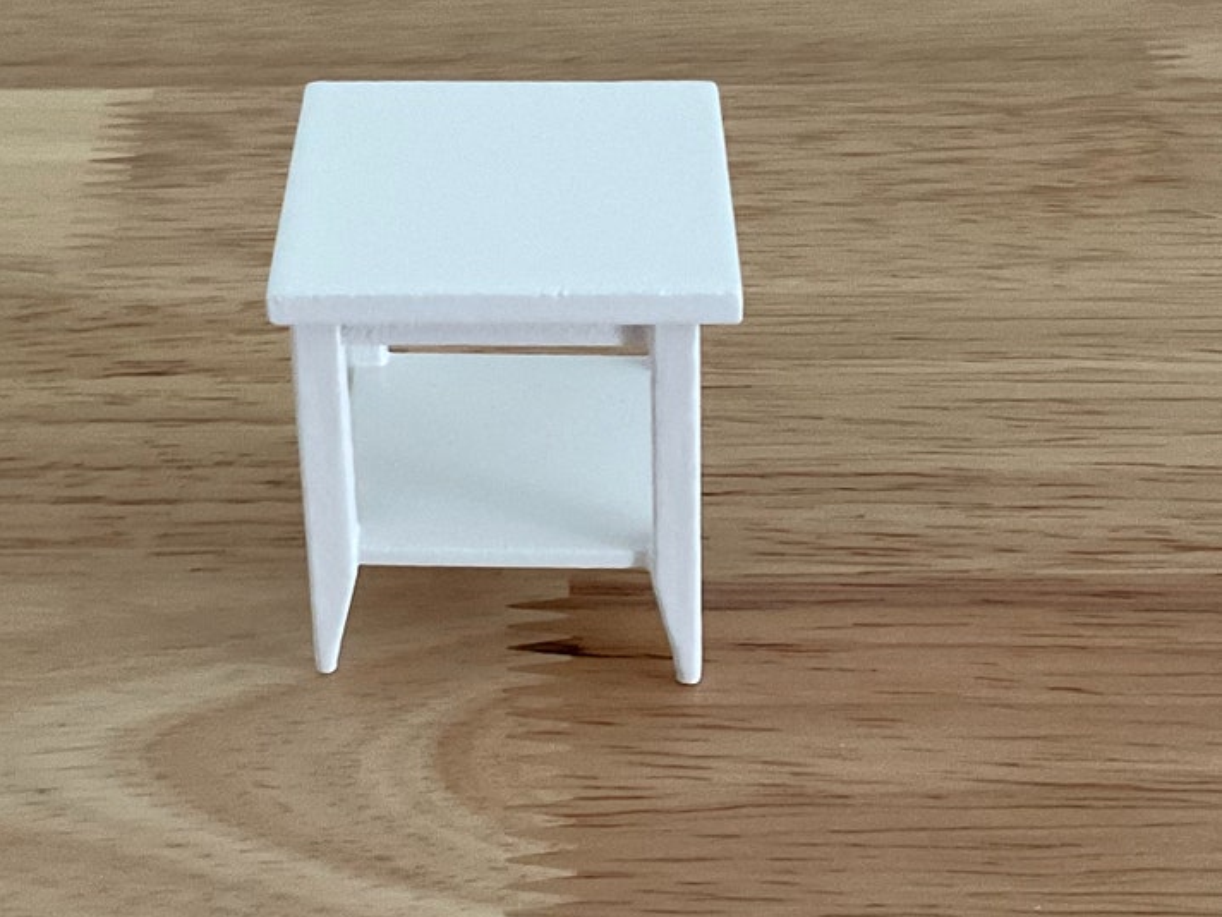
Measured across, the miniature white table seen at (x=503, y=279) comes to 4.1 centimetres.
The object referred to as the lower shelf seen at (x=503, y=461) is roughly 2.7 centimetres long.
Measured in 3D, the distance from the lower shelf seen at (x=503, y=461) to the miniature white table seen at (x=503, y=279) is 3.4 centimetres.
Measured along its longest side, the white tabletop seen at (x=507, y=206) is about 3.9 centimetres.
